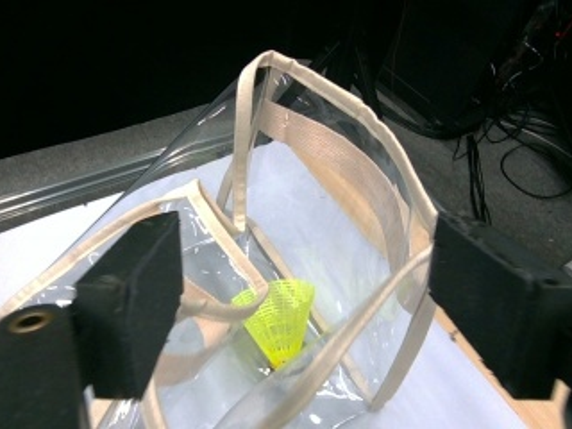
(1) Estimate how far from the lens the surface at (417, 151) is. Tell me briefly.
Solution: The depth is 149 centimeters.
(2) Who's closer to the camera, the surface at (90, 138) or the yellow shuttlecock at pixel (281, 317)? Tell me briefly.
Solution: That would be the yellow shuttlecock at pixel (281, 317).
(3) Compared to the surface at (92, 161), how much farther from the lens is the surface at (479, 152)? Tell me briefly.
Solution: Around 29 centimeters, I think.
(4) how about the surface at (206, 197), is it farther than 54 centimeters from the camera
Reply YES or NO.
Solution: NO
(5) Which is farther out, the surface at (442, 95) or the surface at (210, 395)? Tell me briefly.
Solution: Looks like the surface at (442, 95).
